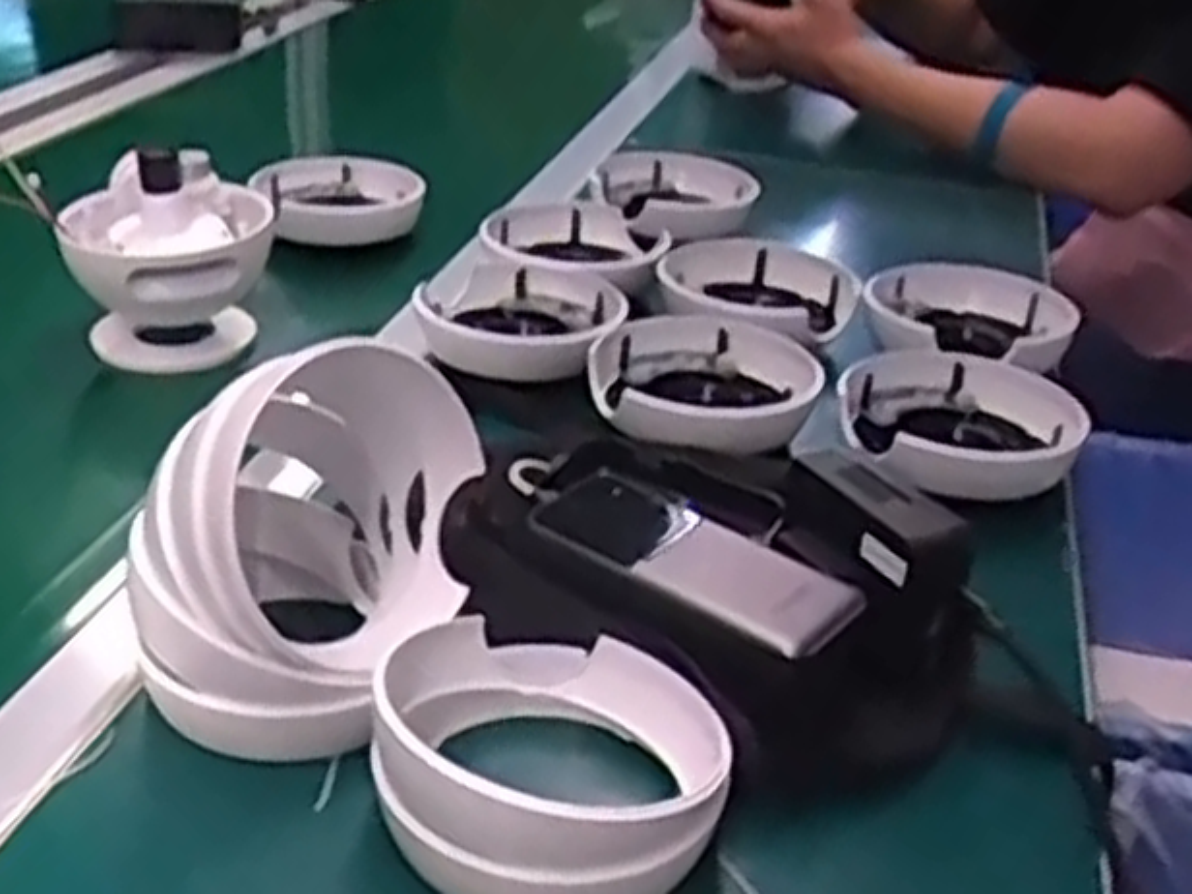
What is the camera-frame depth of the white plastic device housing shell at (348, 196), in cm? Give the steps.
Opposite edges: (248, 185), (427, 185)
Actual size across the line of sight ~ 12.2 cm
Size in pixels = 427 - 248 = 179 px
Focal length ~ 1430 px
Distance from the camera = focal length * actual size / size in pixels = 1430 * 12.2 / 179 = 97.5 cm
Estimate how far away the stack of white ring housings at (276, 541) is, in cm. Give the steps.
Opposite edges: (307, 347), (307, 761)
Actual size across the line of sight ~ 14.9 cm
Size in pixels = 761 - 347 = 414 px
Distance from the camera = focal length * actual size / size in pixels = 1430 * 14.9 / 414 = 51.5 cm
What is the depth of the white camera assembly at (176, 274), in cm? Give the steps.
Opposite edges: (163, 146), (163, 375)
Actual size across the line of sight ~ 12.8 cm
Size in pixels = 375 - 146 = 229 px
Distance from the camera = focal length * actual size / size in pixels = 1430 * 12.8 / 229 = 79.9 cm
